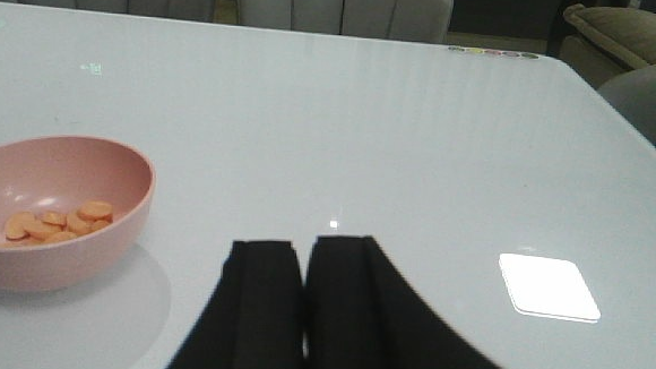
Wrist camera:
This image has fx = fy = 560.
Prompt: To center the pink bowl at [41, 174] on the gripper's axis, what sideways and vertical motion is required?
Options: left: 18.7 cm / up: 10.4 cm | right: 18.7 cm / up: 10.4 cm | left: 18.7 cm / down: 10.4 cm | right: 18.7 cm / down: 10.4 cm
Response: left: 18.7 cm / down: 10.4 cm

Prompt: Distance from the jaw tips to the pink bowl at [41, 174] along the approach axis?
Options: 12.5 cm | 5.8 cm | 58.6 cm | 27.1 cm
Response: 27.1 cm

